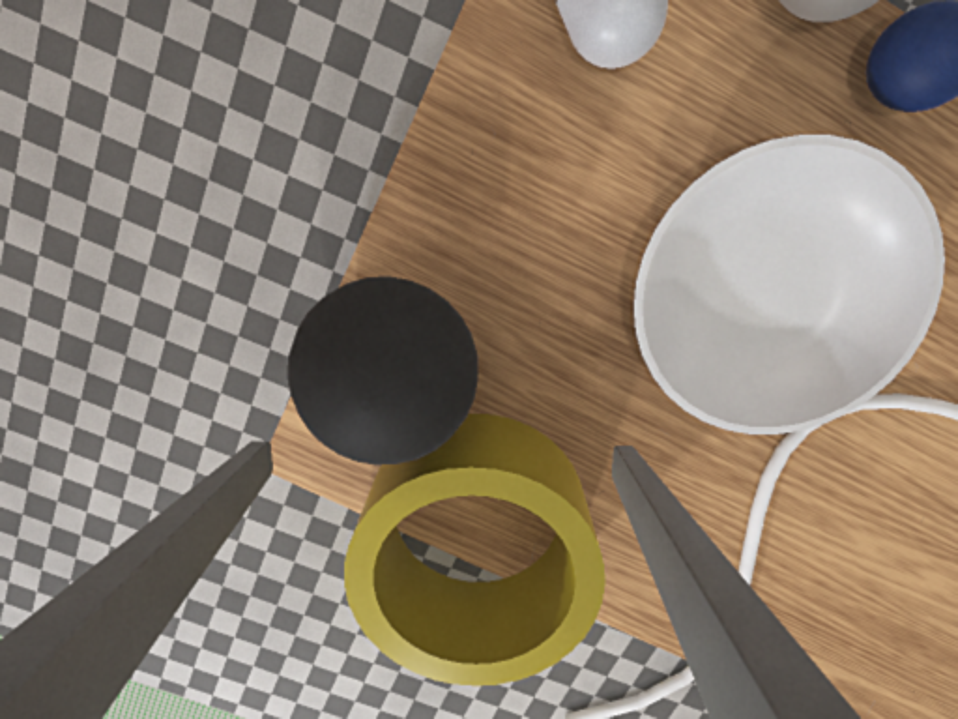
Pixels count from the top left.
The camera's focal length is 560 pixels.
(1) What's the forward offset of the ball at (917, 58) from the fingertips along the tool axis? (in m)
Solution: 0.066
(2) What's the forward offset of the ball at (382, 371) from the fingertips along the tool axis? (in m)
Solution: 0.034
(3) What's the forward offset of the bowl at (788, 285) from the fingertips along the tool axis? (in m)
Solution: 0.092
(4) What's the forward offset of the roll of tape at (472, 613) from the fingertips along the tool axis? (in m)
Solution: 0.081
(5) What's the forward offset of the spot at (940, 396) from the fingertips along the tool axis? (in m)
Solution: 0.097
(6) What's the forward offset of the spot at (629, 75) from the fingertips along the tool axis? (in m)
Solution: 0.095
